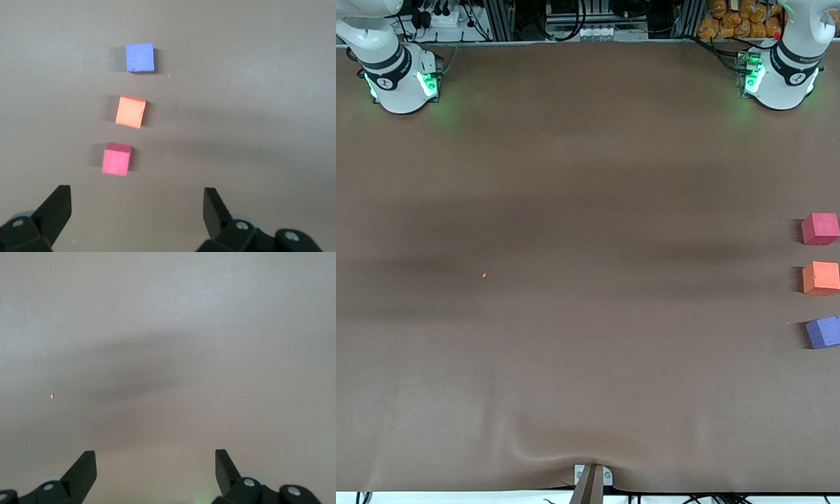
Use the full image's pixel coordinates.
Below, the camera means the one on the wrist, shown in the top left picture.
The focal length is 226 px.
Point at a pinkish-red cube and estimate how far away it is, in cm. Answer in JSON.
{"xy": [116, 158], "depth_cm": 54.0}
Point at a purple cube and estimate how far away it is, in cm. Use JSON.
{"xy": [139, 58], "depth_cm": 50.5}
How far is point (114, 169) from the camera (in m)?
0.544
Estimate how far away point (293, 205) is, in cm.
63.3
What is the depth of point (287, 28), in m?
0.557
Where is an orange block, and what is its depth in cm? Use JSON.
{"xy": [131, 111], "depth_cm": 52.8}
